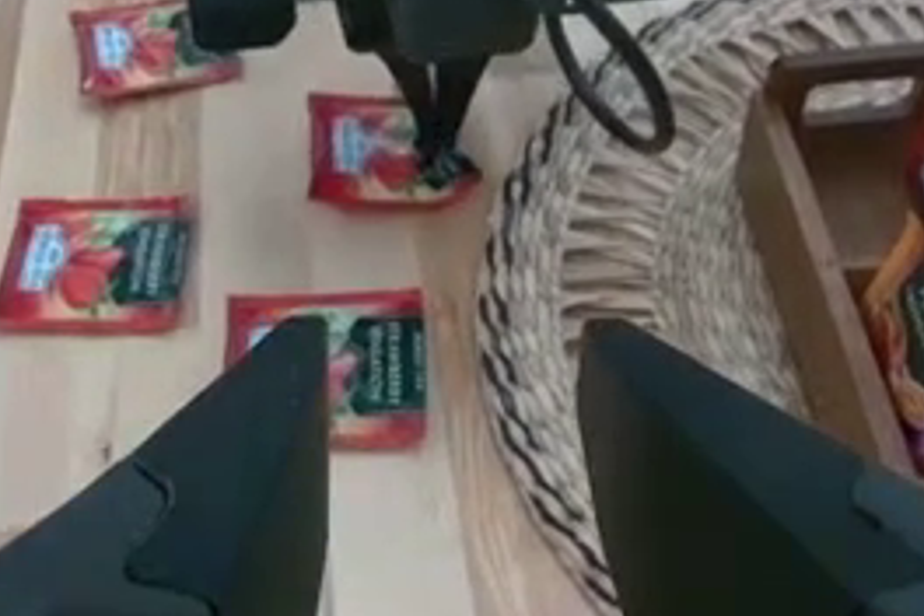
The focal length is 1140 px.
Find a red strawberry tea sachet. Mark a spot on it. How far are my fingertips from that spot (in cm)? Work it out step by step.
Where the fingertips would meet: pixel (455, 353), depth: about 10.9 cm
Red strawberry tea sachet: pixel (99, 253), depth: about 46.1 cm
Forward = object depth - fingertip depth = 46.1 - 10.9 = 35.2 cm
Right of the fingertips: about -11.0 cm
Down from the fingertips: about 1.9 cm
Distance = sqrt(forward^2 + right^2 + down^2) = sqrt(35.2^2 + (-11.0)^2 + 1.9^2) = 36.9 cm
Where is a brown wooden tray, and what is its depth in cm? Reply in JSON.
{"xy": [820, 155], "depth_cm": 43.1}
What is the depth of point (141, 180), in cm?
49.3
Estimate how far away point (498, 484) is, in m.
0.384
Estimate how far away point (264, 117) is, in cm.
51.1
